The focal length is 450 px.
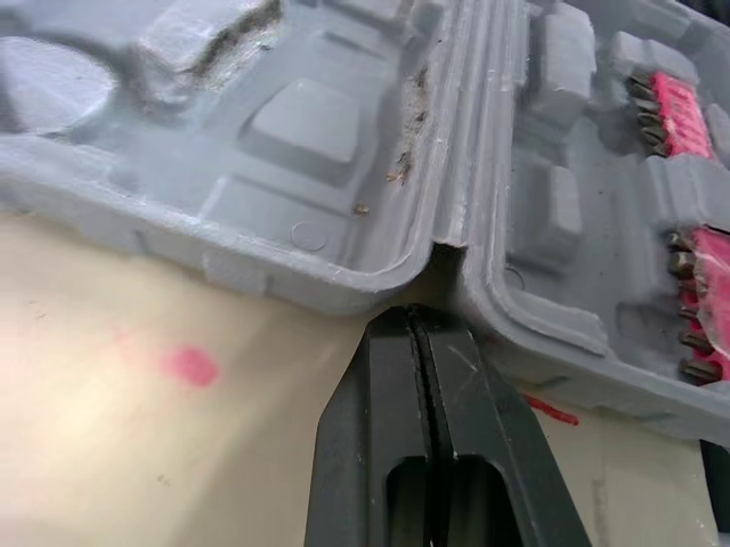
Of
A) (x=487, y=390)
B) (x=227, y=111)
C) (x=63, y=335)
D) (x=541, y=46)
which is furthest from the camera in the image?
(x=541, y=46)

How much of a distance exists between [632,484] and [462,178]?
0.08m

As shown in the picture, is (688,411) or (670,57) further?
(670,57)

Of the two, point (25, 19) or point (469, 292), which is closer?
point (469, 292)

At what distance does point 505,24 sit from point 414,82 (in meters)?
0.03

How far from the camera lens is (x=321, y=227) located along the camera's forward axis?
0.11m

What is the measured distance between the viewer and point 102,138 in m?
0.10

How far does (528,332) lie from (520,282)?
34 millimetres

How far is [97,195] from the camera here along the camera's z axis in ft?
0.25

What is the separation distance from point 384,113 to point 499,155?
0.04 m

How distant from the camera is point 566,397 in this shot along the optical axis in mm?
100

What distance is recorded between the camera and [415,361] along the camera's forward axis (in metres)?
0.07

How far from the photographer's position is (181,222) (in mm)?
76

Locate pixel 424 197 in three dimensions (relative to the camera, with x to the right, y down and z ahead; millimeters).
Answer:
(11, -15, 89)

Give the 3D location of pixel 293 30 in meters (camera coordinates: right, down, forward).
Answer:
(-0.022, -0.075, 0.138)

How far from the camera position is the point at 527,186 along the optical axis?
0.13 metres

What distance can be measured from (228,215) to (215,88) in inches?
1.45

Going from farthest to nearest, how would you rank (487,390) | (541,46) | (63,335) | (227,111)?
(541,46), (227,111), (63,335), (487,390)

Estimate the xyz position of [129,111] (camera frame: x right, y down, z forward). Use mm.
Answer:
(-55, -38, 104)

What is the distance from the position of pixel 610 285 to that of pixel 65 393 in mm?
127

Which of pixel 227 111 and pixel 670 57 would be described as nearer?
pixel 227 111

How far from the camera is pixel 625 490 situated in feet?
0.33

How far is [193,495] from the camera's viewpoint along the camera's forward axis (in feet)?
0.28
